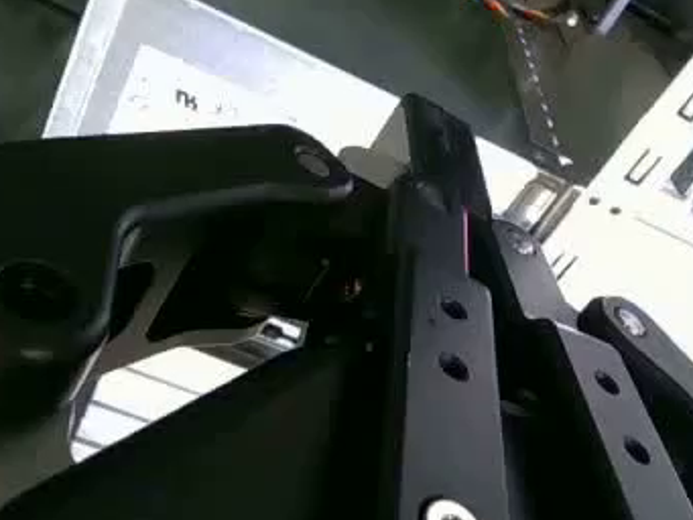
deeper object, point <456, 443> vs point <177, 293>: Point <177, 293>
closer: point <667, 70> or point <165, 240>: Point <165, 240>
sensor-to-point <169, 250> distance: 9.6 centimetres
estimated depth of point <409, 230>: 10.7 centimetres
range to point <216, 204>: 9.7 centimetres
